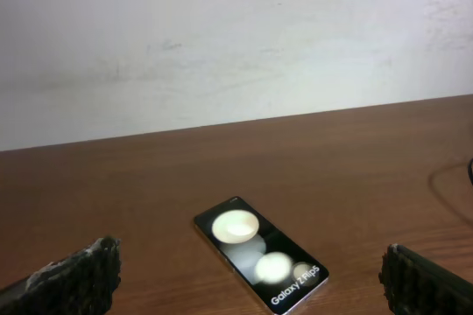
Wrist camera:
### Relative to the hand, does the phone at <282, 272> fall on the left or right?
Right, no doubt.

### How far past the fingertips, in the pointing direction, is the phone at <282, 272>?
5.3 in.

